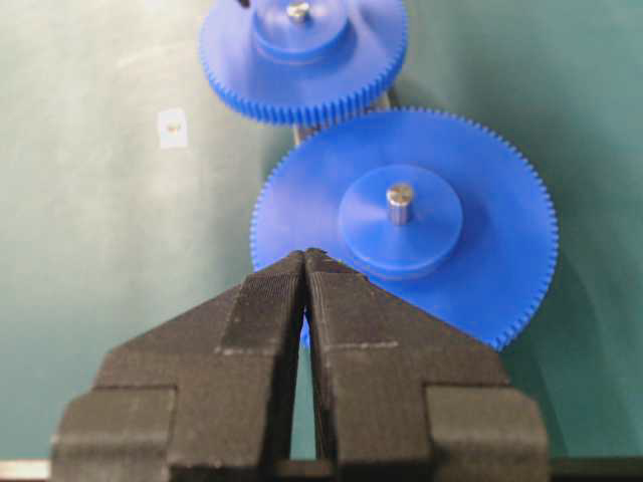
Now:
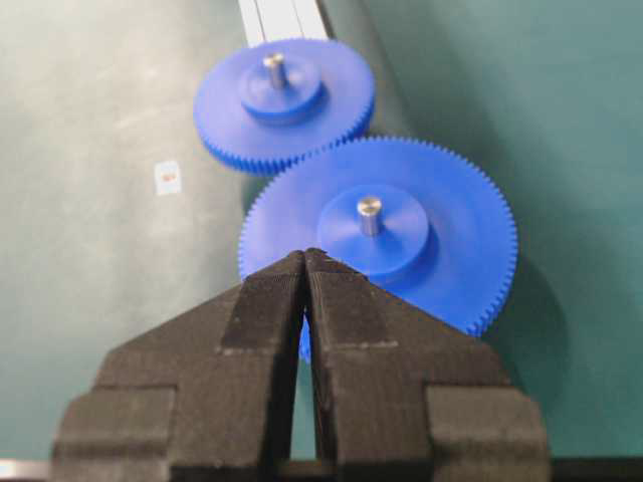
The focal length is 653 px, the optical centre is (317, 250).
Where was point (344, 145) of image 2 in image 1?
[374, 113]
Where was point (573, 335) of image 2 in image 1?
[604, 341]
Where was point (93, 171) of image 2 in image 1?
[91, 114]
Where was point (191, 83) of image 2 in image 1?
[201, 20]
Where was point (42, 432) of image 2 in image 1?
[32, 406]
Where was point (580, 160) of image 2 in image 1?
[626, 142]
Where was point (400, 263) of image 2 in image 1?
[430, 260]
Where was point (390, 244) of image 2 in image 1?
[419, 237]
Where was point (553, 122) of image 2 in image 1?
[599, 95]
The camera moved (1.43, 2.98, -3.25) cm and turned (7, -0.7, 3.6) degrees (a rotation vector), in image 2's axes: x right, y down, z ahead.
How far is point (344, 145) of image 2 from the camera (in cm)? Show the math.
In image 1: (374, 113)
Lens distortion: small
Corrected for the turn = (374, 113) rotated by (-7, 0.7, -3.6) degrees = (375, 191)
Parallax in y = 191 - 145 = 46 px
Pixels from centre = 191 - 250 = -59 px
Depth = (focal length · move down - pixels from centre · move ahead) / parallax = (653 · 2.98 - (-59) · (-3.25)) / 46 = (1945.94 - 191.75) / 46 = 1754.19 / 46 = 38.1 cm
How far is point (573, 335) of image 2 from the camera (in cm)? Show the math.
In image 1: (604, 341)
Lens distortion: small
Corrected for the turn = (604, 341) rotated by (-7, 0.7, -3.6) degrees = (628, 406)
Parallax in y = 406 - 335 = 71 px
Pixels from centre = 406 - 250 = 156 px
Depth = (focal length · move down - pixels from centre · move ahead) / parallax = (653 · 2.98 - 156 · (-3.25)) / 71 = (1945.94 - (-507)) / 71 = 2452.94 / 71 = 34.5 cm
